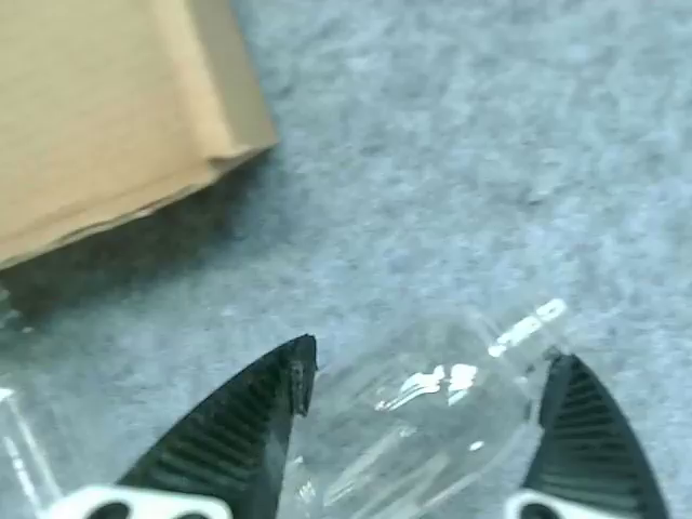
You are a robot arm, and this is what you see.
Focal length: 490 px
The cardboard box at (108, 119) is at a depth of 0.120 m.
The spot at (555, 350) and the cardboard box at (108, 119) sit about 0.130 m from each other.
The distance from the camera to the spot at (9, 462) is 0.156 m.
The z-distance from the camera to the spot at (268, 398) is 0.101 m.
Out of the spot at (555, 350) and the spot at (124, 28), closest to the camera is the spot at (124, 28).
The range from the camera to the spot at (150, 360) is 0.142 m.
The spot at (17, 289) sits 0.137 m from the camera.
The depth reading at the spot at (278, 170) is 0.123 m.
